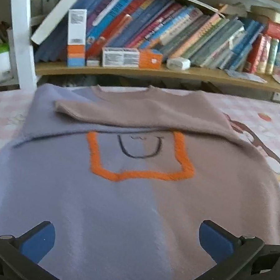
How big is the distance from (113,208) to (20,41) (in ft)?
1.445

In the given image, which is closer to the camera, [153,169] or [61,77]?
[153,169]

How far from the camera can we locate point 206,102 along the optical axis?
0.454 meters

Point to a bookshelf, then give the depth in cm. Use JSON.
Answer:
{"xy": [158, 70], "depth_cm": 56.3}

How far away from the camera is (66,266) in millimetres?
171

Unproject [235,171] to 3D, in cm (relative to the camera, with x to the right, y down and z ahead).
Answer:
(13.4, 4.2, 30.8)

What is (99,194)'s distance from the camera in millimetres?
248

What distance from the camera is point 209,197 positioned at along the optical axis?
0.262 metres

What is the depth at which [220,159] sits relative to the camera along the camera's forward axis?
0.328 meters

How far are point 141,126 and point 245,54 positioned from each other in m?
0.490

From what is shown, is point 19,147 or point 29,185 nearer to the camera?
point 29,185

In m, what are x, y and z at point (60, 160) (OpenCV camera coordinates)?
(-0.103, 0.025, 0.289)

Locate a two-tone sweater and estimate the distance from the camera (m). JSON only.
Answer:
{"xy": [126, 198], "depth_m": 0.246}

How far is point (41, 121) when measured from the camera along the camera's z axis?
0.346 m

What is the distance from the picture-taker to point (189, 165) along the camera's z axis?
1.009 feet

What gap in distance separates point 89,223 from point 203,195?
0.446 feet

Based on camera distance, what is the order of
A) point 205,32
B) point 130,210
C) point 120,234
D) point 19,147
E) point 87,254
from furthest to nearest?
point 205,32 > point 19,147 > point 130,210 > point 120,234 > point 87,254

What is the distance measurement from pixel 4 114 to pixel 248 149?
0.451 meters

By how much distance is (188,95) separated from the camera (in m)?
0.477
